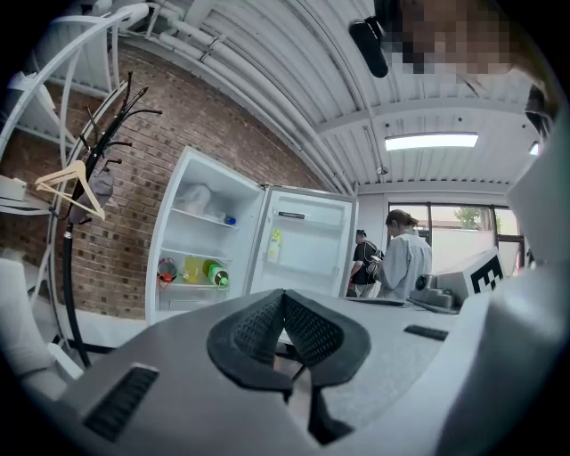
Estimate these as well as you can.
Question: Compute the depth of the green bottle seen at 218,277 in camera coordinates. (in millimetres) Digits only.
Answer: 702

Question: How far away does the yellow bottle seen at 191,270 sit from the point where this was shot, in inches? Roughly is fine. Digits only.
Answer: 25

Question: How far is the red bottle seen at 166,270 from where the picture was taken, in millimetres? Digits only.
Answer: 512

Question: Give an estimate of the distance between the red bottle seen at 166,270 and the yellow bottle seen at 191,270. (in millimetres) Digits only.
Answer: 141

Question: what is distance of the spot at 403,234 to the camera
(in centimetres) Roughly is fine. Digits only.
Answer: 70

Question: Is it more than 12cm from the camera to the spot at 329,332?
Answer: No

